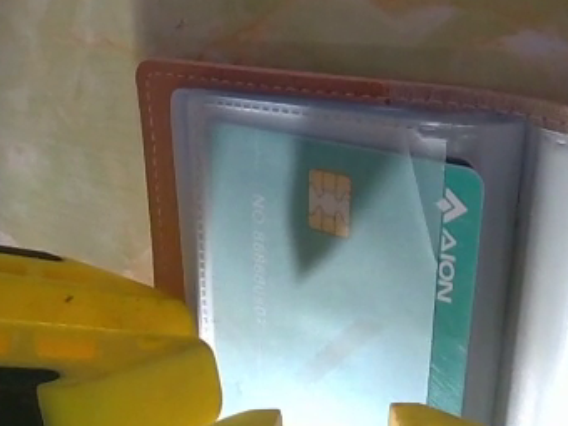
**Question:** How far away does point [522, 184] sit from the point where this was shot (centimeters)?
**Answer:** ~9.2 cm

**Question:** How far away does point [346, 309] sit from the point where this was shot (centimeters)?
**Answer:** ~11.5 cm

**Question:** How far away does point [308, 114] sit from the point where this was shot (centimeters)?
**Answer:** ~10.8 cm

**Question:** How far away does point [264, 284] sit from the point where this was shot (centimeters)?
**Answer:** ~12.6 cm

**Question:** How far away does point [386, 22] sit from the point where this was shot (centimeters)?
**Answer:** ~11.0 cm

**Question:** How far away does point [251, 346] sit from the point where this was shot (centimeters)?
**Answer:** ~13.4 cm

